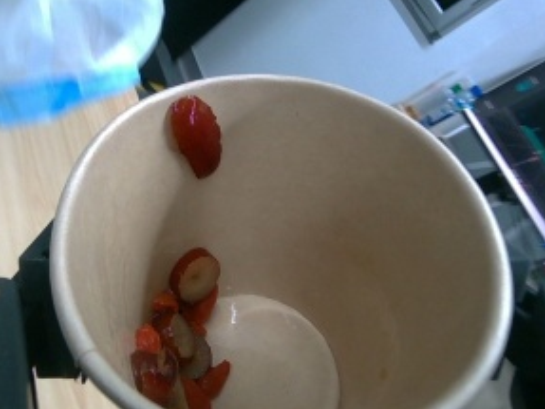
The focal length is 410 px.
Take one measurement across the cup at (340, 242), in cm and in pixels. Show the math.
Physical size ≈ 7.7 cm
Edge pixels: (52, 242), (502, 242)
Size in pixels = 502 - 52 = 450 px
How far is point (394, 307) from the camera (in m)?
0.097
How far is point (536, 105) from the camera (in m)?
1.433
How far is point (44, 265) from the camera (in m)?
0.073
